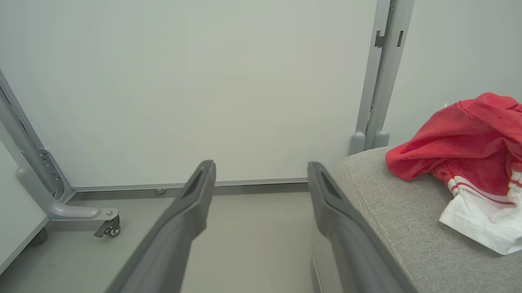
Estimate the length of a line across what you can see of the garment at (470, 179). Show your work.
Physical span ≈ 13.8 cm
Opposite edges: (470, 100), (470, 237)
Span in pixels = 237 - 100 = 137 px
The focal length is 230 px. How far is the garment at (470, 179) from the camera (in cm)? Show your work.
Distance = focal length × physical span / span in pixels = 230 × 13.8 / 137 = 23.2 cm
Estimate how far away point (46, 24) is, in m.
0.524
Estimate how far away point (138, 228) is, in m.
0.721
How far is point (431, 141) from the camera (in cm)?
28.1
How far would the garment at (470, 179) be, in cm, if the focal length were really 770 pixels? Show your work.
Distance = focal length × physical span / span in pixels = 770 × 13.8 / 137 = 77.6 cm
